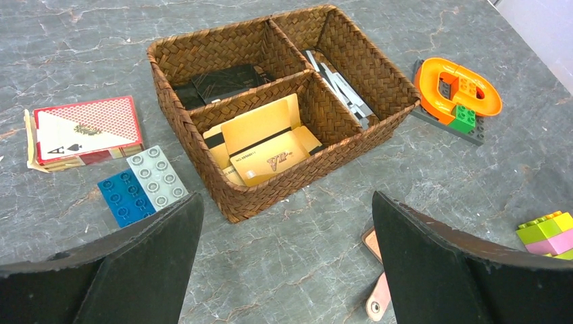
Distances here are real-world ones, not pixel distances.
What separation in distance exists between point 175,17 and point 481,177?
502mm

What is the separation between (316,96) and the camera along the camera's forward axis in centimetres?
33.6

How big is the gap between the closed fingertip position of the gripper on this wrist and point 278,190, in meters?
0.141

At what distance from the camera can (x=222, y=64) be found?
371 mm

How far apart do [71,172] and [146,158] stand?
0.086 m

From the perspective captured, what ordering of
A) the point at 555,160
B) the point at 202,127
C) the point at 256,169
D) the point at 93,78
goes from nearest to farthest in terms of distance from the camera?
the point at 202,127 < the point at 256,169 < the point at 93,78 < the point at 555,160

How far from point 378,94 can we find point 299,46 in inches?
5.42

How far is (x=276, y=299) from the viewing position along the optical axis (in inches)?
10.90

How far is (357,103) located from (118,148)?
0.296m

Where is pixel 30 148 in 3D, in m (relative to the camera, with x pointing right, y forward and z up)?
(-0.244, 0.270, 0.014)

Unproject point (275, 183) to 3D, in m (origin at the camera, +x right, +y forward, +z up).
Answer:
(-0.014, 0.261, -0.018)

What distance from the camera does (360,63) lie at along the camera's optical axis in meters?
0.402

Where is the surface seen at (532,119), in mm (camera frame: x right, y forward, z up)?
(427, 510, 76)

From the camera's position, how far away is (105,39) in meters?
0.379

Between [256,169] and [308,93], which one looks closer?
[256,169]

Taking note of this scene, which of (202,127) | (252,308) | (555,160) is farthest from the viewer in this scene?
(555,160)

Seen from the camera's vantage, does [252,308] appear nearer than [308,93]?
Yes

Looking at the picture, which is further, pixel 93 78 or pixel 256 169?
pixel 93 78

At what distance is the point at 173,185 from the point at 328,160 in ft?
0.509

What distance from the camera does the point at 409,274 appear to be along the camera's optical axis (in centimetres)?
10.3

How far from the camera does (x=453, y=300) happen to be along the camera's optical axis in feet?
0.244

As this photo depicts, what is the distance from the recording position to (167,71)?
0.326m

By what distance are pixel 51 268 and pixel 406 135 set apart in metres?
0.424

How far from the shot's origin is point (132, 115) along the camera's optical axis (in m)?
0.312

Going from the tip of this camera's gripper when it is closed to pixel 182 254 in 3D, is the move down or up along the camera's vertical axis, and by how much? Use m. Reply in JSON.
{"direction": "down", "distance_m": 0.019}

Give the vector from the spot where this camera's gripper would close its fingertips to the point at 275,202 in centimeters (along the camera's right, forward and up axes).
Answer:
(-1.5, 17.0, -2.5)

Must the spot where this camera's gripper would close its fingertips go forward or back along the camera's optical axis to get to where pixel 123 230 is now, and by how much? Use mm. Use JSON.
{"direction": "back", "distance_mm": 52}
